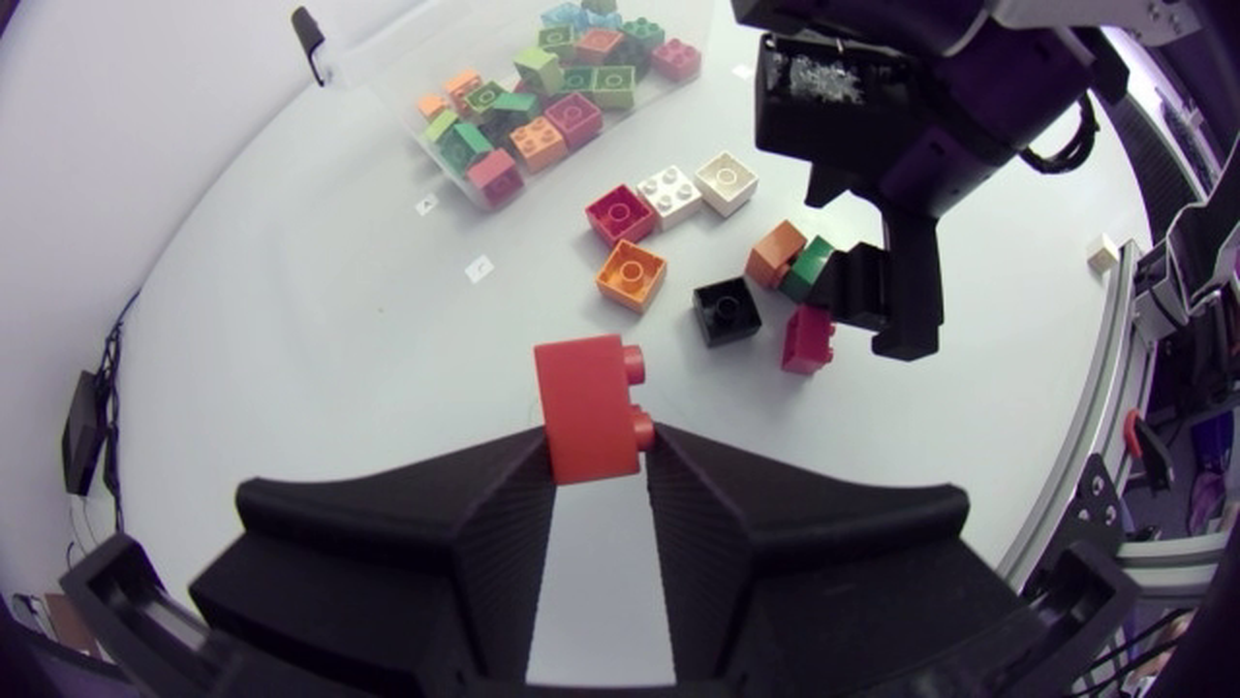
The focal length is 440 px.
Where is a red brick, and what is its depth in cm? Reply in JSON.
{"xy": [589, 406], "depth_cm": 9.1}
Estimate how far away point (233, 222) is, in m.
0.38
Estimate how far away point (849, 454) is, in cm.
22.2
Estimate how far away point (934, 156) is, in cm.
11.2
